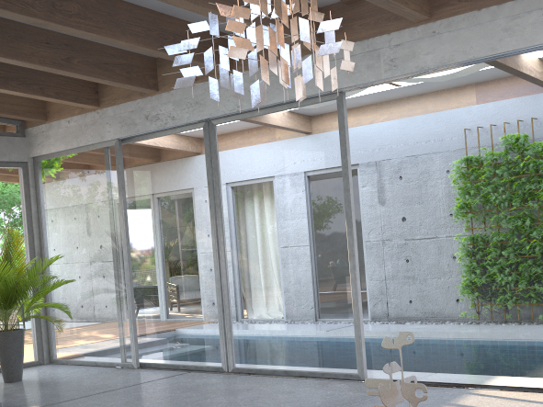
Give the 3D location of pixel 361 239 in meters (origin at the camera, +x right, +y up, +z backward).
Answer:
(1.42, -0.56, -12.77)

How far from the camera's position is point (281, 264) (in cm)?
827

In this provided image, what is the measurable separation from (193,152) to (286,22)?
19.3ft

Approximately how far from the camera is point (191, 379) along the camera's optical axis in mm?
8528

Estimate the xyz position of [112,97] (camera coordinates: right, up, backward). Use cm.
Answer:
(-185, 123, -981)

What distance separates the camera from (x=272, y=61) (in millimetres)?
3230

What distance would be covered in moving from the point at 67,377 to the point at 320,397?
3806mm

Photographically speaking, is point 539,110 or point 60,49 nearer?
point 60,49

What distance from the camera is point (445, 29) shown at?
679cm

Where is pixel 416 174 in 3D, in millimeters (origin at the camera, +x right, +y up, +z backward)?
(2149, 436, -11981)

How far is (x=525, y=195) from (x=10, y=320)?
6900 millimetres

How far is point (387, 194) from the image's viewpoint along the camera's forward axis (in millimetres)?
12343

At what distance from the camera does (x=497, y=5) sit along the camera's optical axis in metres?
6.47

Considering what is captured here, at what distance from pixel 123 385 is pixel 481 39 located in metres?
5.00

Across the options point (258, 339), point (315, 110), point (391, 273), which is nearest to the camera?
point (315, 110)

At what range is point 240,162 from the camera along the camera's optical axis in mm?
8647

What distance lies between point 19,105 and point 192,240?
9.98 ft

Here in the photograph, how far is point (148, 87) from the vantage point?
30.0ft

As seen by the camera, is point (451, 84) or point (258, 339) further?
point (451, 84)

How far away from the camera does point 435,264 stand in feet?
38.6

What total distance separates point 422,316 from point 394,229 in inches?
54.4

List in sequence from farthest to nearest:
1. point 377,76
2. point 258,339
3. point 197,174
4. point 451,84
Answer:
point 451,84, point 197,174, point 258,339, point 377,76

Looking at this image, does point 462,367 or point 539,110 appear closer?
point 462,367
